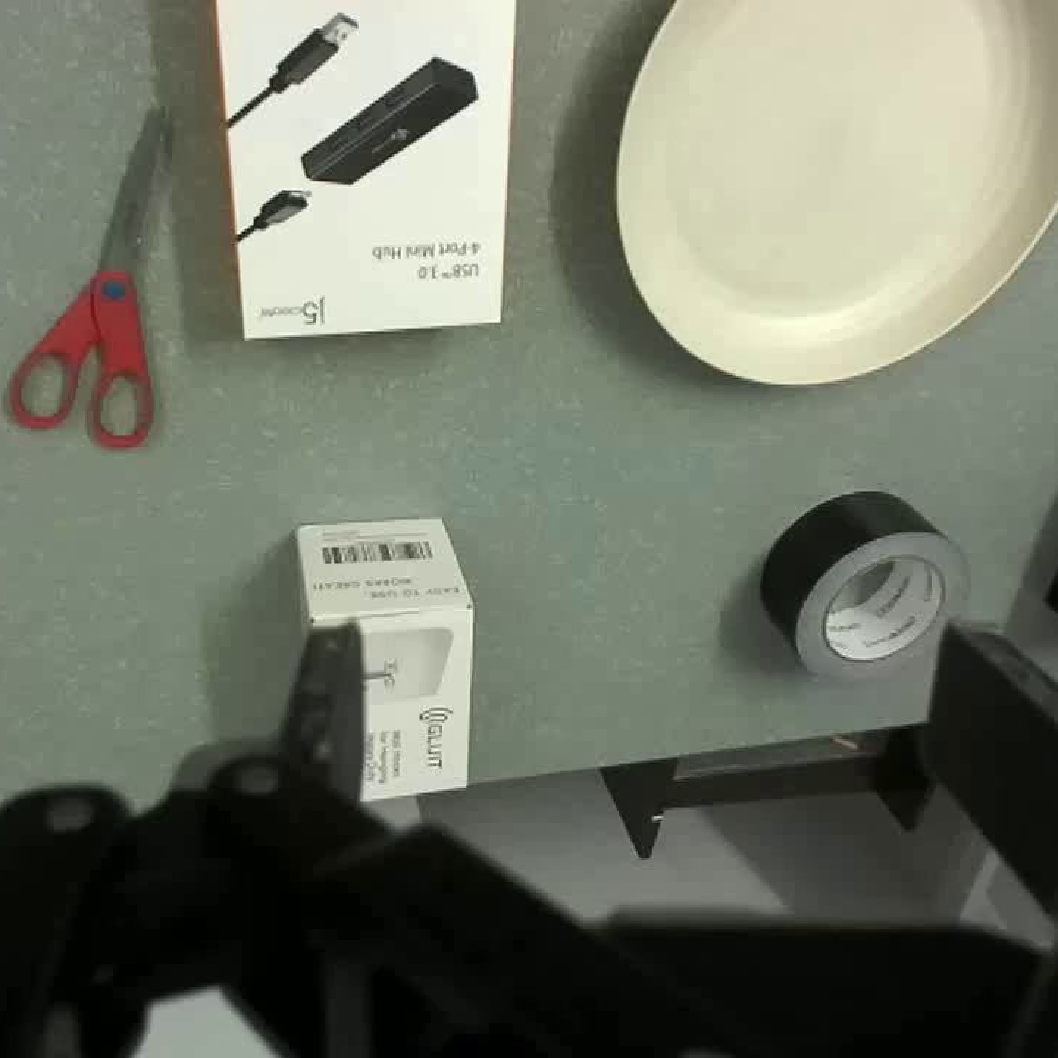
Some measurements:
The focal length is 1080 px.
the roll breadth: 11.0 centimeters
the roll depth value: 72.3 centimeters
